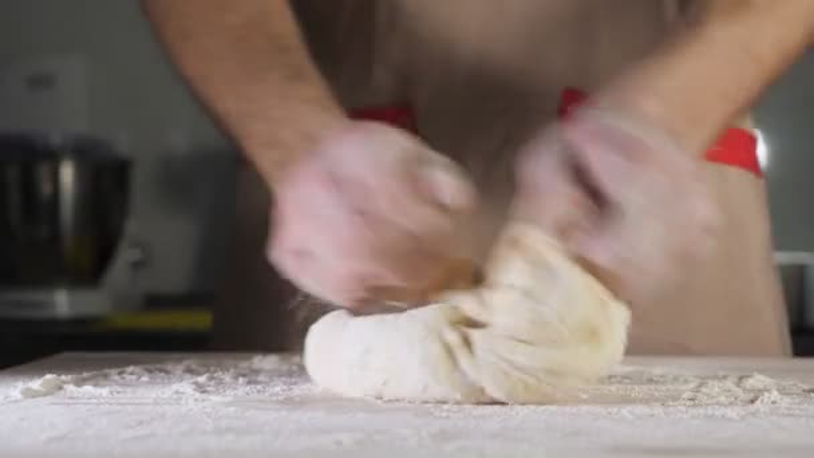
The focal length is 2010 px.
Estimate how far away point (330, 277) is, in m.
1.181
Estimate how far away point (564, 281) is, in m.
1.206
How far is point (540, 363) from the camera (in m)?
1.194
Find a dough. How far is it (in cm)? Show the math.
Pixel: (481, 335)
Edges: (307, 367), (625, 308)
Apparent size = sqrt((625 - 307)**2 + (367 - 308)**2) = 323 px
Real size ~ 19.5 cm
Depth = focal length * real size / apparent size = 2010 * 19.5 / 323 = 121.3 cm
